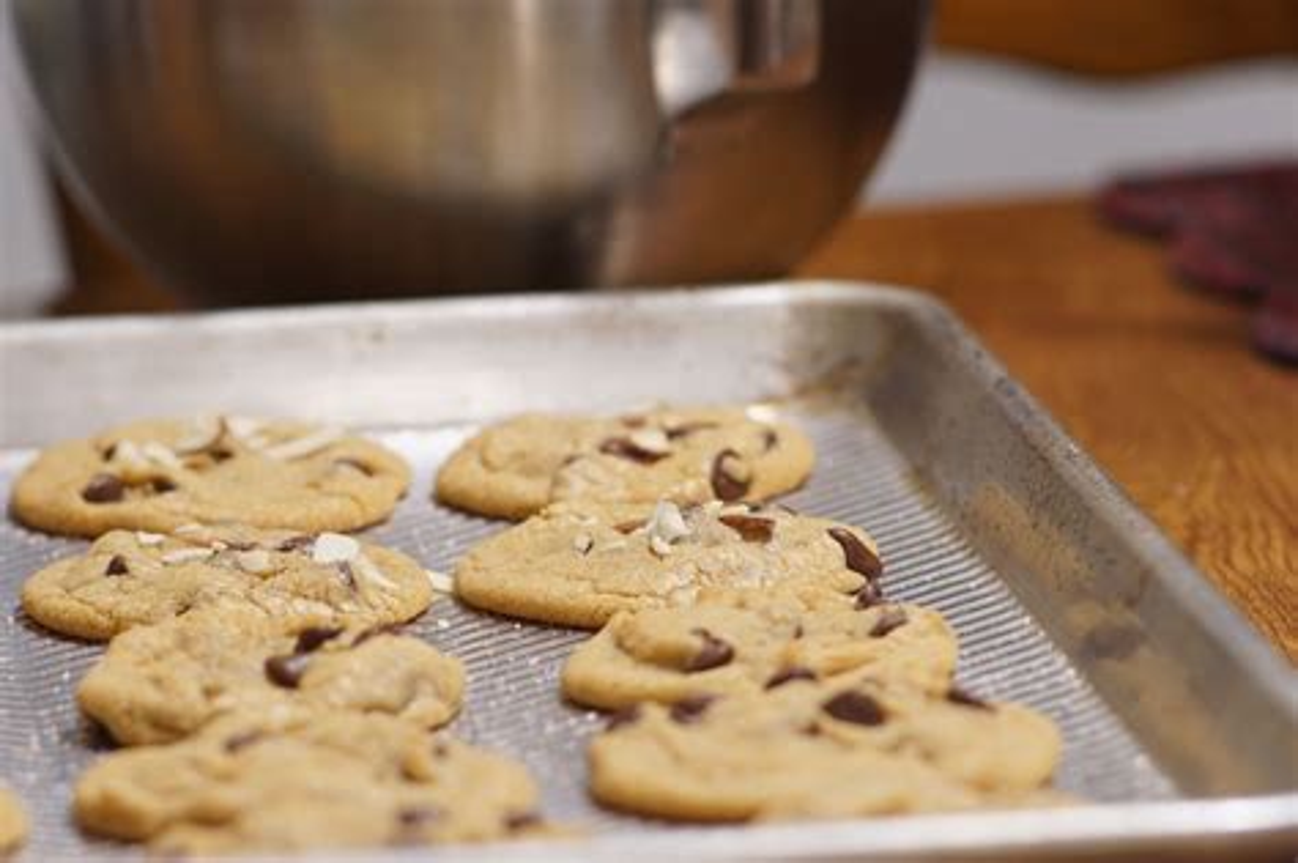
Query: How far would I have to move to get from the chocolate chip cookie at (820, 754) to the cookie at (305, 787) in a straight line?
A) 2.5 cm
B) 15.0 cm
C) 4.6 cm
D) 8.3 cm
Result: D
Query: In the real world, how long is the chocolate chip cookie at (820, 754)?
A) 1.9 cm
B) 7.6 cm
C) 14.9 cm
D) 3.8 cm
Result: B
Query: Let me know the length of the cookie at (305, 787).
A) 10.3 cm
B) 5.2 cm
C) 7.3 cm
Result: C
